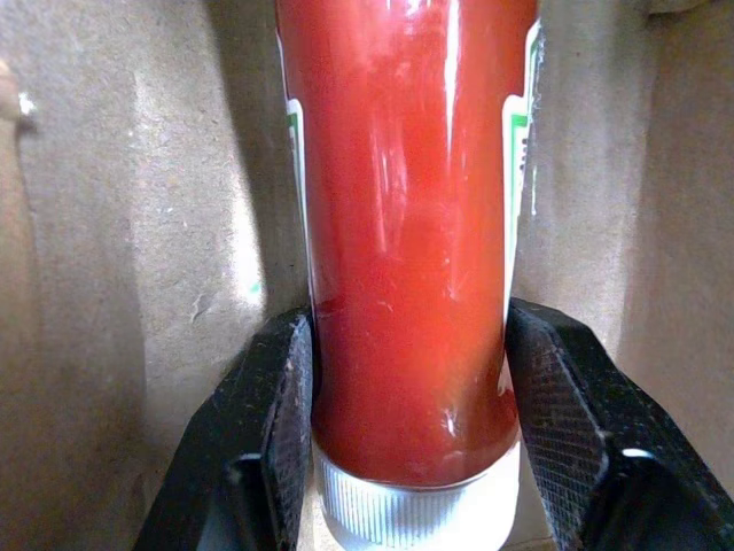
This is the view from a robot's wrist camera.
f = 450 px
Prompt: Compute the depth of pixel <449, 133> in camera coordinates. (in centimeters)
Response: About 6.9 centimeters from the camera.

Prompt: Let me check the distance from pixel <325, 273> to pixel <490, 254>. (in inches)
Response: 1.1 inches

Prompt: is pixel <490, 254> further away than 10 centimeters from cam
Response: No

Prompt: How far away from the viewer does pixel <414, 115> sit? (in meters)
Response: Around 0.067 meters.

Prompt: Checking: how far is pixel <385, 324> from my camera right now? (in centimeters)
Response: Roughly 7.8 centimeters.

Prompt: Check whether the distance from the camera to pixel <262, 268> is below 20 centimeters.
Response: Yes

